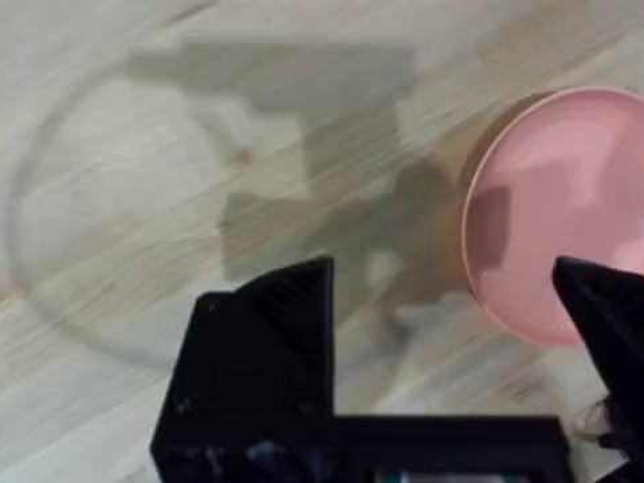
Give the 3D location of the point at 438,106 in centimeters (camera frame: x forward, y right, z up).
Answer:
(31.6, 7.5, 8.8)

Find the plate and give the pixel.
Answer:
(581, 201)

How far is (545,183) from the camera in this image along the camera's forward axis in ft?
1.109

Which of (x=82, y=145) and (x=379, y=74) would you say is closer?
(x=82, y=145)

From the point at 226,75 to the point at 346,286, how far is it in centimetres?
15.2

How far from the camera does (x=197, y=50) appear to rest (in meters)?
0.286

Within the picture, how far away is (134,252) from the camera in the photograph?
29.9 cm

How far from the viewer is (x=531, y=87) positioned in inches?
12.82

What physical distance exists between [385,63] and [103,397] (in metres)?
0.275

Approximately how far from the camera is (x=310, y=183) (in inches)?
12.22

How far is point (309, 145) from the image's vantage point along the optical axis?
306mm

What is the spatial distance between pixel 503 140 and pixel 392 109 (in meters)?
0.078

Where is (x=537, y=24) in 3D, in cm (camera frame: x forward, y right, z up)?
(31.9, 14.2, 14.2)

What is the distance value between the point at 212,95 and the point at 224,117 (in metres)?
0.014

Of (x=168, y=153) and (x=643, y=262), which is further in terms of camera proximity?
(x=643, y=262)

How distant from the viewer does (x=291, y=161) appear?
0.306 metres

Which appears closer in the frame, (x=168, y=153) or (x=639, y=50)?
(x=168, y=153)

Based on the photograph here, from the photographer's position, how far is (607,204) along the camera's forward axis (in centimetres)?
34.9
